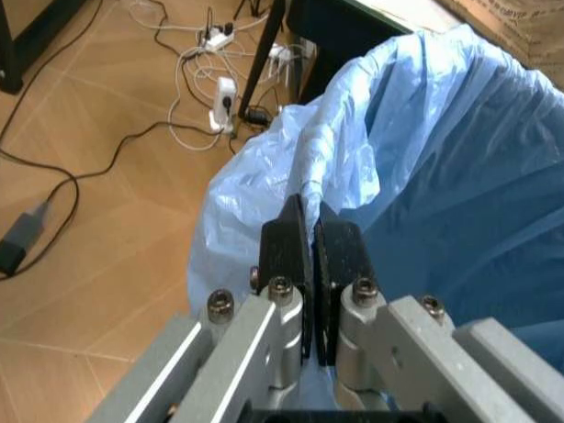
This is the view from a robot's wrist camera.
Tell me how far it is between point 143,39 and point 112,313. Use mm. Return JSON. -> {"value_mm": 1056}
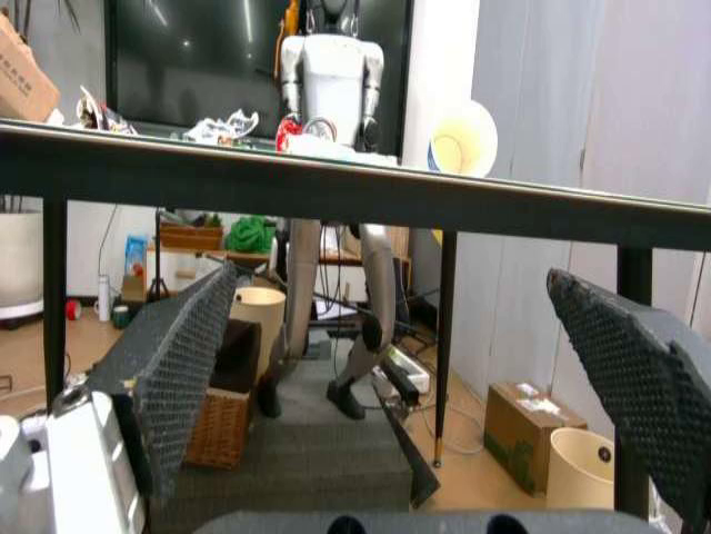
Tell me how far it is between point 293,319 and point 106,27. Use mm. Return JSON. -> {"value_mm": 2086}
